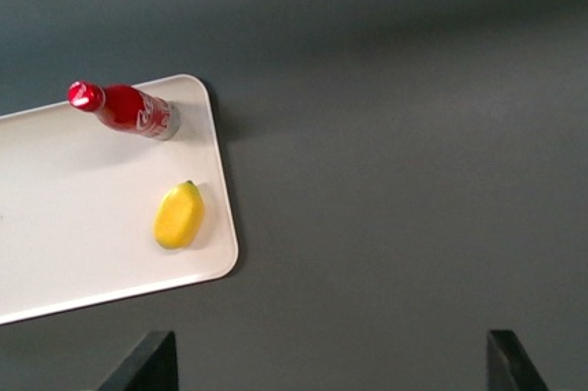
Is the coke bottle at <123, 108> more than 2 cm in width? Yes
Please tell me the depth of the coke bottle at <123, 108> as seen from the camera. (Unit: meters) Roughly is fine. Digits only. 0.55
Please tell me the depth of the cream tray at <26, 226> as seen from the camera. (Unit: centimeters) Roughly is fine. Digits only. 69
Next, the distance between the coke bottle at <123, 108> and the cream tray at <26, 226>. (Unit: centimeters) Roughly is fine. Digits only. 28
